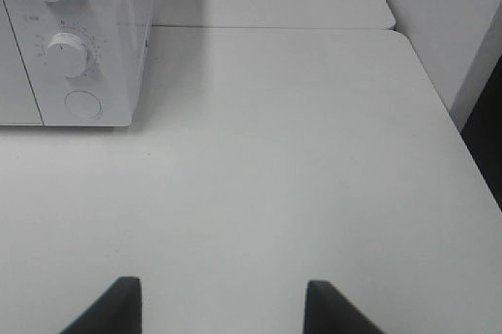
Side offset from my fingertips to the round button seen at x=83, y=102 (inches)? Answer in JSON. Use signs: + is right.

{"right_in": -5.3}

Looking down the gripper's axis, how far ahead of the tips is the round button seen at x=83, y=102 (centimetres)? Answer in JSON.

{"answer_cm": 38.3}

